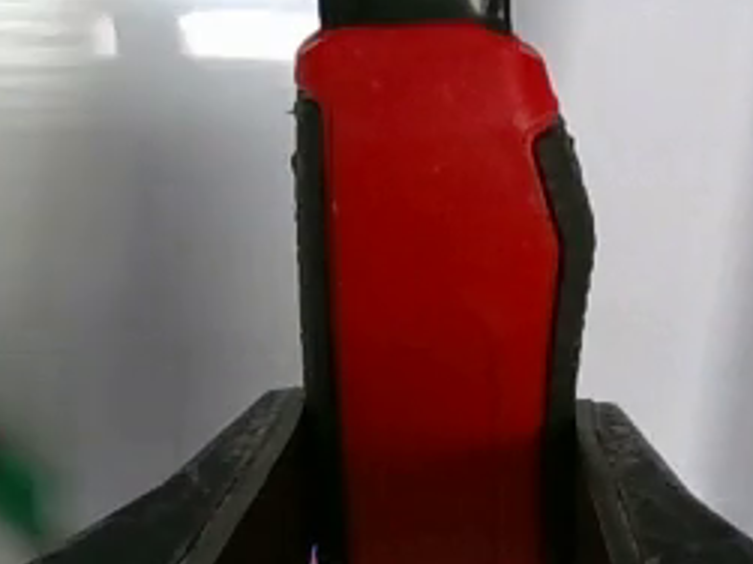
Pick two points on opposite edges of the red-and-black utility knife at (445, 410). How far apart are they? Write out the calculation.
Real span ≈ 2.9 cm
Edge pixels: (309, 416), (570, 405)
Span in the image = √((570 − 309)² + (416 − 405)²) = 261 px
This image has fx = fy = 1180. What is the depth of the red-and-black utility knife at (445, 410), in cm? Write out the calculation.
Distance = focal length × real span ÷ span in the image = 1180 × 2.9 ÷ 261 = 13.1 cm
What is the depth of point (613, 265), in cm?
27.7
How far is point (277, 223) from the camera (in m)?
0.247
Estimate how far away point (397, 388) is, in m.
0.130
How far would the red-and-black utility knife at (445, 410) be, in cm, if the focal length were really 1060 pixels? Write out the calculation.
Distance = focal length × real span ÷ span in the image = 1060 × 2.9 ÷ 261 = 11.8 cm
